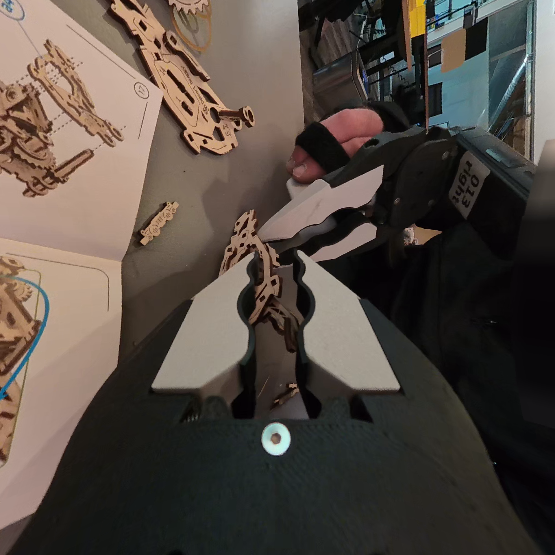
### Distance of point column 96, row 179 from the lens (centimeters)? A rough figure will do.
Roughly 10 centimetres

### Distance of point column 450, row 55 from the lens (centimeters)? A rough figure will do.
Roughly 281 centimetres

### Distance of point column 335, row 203 from the lens (centimeters)? A rough figure will do.
Roughly 16 centimetres

### Distance of point column 176, row 203 from the lens (centimeters)? A rough figure will do.
Roughly 13 centimetres

### Distance of point column 543, row 477 from the lens (centimeters)? A rough figure will do.
Roughly 24 centimetres

